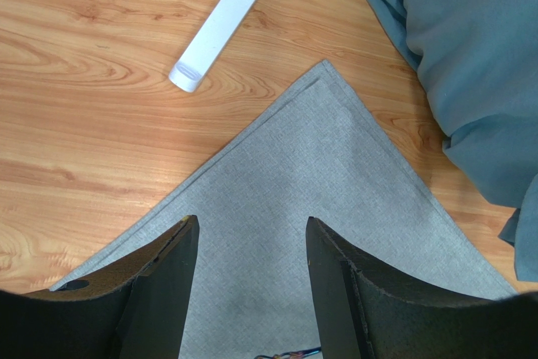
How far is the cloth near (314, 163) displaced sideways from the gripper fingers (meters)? right: 0.071 m
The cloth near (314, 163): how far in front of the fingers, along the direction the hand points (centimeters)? 18.1 cm
